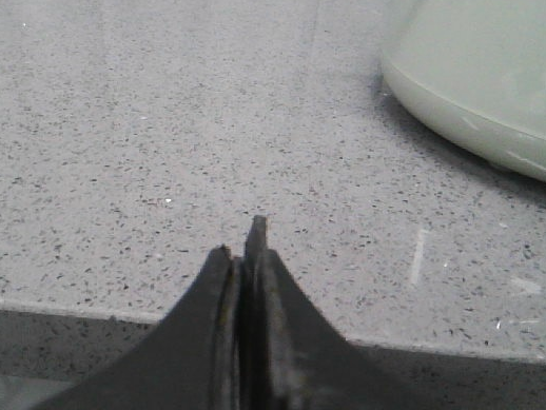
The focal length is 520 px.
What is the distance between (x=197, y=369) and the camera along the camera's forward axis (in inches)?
2.71

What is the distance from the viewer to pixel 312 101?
35.5 centimetres

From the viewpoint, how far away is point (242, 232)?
0.746 ft

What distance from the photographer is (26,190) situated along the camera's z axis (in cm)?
23.4

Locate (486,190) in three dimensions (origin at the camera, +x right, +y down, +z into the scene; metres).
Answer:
(0.113, -0.008, 0.281)

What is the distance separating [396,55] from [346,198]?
0.365 ft

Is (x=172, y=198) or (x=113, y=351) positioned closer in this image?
(x=113, y=351)

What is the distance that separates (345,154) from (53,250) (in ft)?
0.540

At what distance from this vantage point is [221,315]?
95mm

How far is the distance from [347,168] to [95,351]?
0.523 ft

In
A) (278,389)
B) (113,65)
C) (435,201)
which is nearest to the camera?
(278,389)

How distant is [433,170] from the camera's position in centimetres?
29.2

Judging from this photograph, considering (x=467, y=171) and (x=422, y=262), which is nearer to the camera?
(x=422, y=262)

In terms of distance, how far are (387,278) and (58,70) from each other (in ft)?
0.882

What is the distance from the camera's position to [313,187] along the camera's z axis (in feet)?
0.867

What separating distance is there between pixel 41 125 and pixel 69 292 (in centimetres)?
13.4

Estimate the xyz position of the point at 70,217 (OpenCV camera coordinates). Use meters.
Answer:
(-0.088, 0.005, 0.222)

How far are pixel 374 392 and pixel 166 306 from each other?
13.2 centimetres

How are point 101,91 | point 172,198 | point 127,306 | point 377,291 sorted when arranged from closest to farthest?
1. point 127,306
2. point 377,291
3. point 172,198
4. point 101,91

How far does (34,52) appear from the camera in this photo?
0.372m

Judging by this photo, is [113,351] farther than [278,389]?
Yes

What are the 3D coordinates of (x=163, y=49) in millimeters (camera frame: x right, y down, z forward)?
(-88, -126, 408)

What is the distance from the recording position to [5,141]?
266 mm
